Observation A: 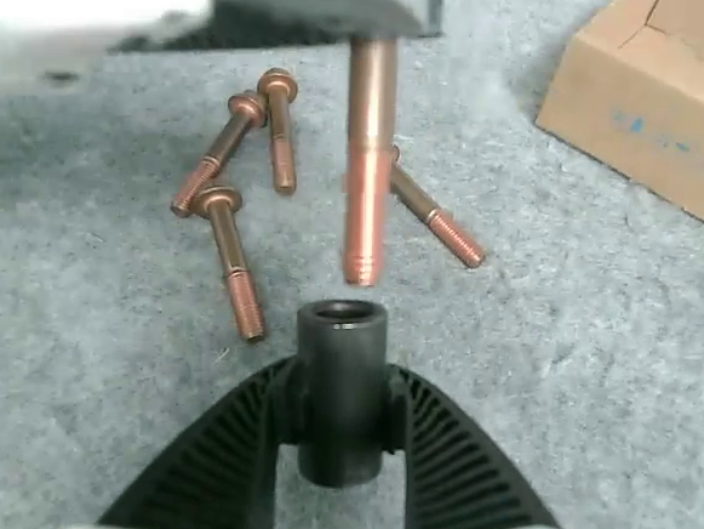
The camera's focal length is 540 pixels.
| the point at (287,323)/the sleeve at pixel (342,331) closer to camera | The sleeve at pixel (342,331). |
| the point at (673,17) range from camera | 33.4 cm. |
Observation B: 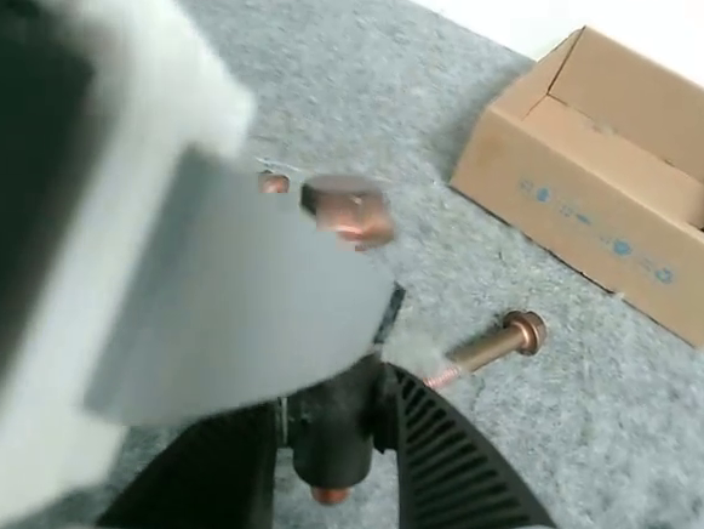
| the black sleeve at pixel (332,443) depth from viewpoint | 11.5 cm. |
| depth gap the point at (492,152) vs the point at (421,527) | 18.2 cm. |
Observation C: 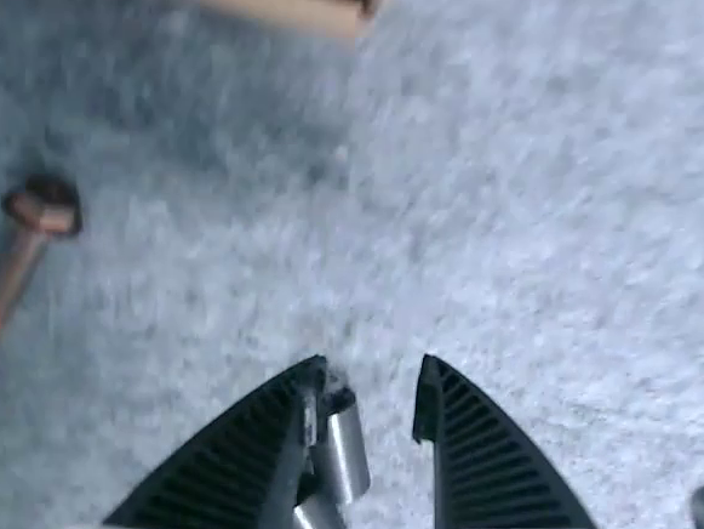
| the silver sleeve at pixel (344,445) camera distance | 16.8 cm. |
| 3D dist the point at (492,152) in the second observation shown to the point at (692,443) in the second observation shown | 15.3 cm. |
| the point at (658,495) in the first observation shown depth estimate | 17.8 cm. |
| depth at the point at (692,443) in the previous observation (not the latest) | 22.1 cm. |
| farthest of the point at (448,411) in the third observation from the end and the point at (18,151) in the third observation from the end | The point at (18,151) in the third observation from the end. |
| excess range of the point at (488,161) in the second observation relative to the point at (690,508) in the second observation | 6.4 cm. |
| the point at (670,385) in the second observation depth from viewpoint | 23.9 cm. |
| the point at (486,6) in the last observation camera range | 14.3 cm. |
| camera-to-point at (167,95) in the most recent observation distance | 15.2 cm. |
